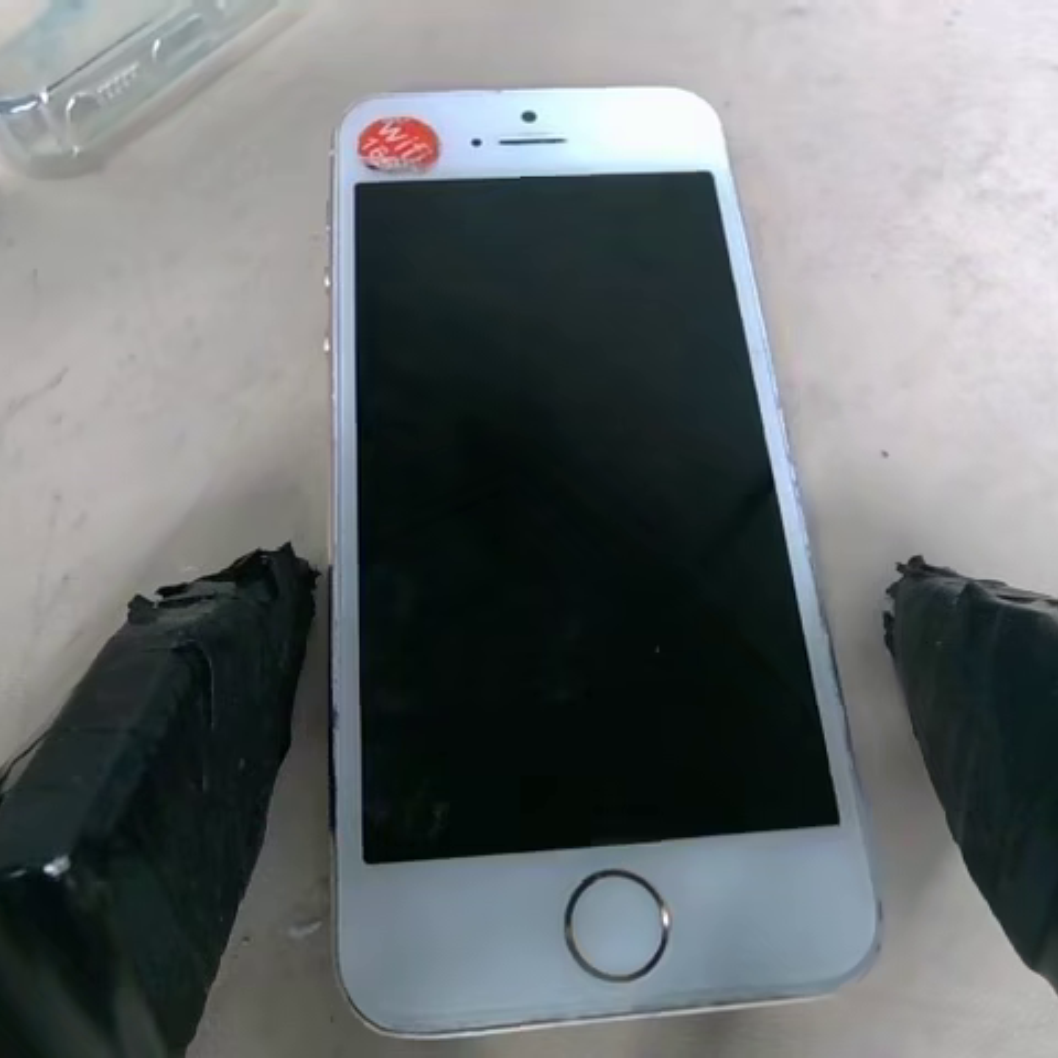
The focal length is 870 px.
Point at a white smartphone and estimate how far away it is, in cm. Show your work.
Location: (576, 549)
Edge pixels: (330, 575), (804, 526)
Size in the image = sqrt((804 - 330)^2 + (575 - 526)^2) = 477 px
Real size: about 5.6 cm
Distance = focal length * real size / size in the image = 870 * 5.6 / 477 = 10.2 cm
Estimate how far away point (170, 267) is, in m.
0.120
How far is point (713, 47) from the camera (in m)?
0.141
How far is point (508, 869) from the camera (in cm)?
8.5
